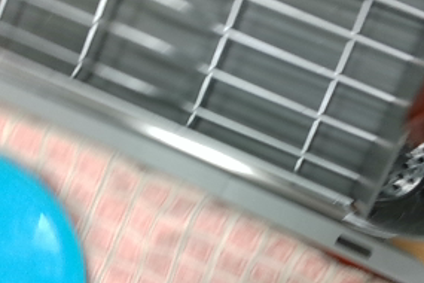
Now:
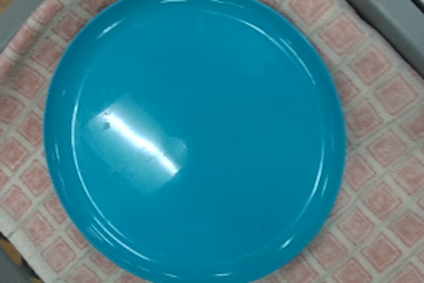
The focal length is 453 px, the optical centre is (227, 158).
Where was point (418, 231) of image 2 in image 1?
[164, 266]
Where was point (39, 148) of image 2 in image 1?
out of view
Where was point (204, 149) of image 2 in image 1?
out of view
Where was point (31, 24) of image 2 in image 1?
out of view
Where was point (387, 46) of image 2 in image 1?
[62, 136]
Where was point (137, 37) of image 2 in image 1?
out of view
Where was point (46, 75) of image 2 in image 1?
out of view
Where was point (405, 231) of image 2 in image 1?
[155, 271]
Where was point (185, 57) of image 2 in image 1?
out of view
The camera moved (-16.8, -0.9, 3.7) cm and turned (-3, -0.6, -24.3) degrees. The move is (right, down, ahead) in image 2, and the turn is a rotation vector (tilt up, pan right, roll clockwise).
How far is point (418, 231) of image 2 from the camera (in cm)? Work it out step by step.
Same point in image 1: (164, 266)
Lens distortion: small
With the camera's turn undone = (164, 266) rotated by (3, 0.6, 24.3) degrees = (136, 208)
Shift in x = 136 - 418 = -282 px
Pixels from centre = 136 - 227 = -91 px
Depth = (focal length × move right - pixels from centre × move ahead) / shift = (453 × (-16.8) - (-91) × 3.7) / (-282) = (-7610.4 - (-336.7)) / (-282) = -7273.7 / (-282) = 25.8 cm
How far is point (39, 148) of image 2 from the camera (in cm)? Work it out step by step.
Same point in image 1: out of view, so can't triangulate
Depth by eye ≈ 29.2 cm
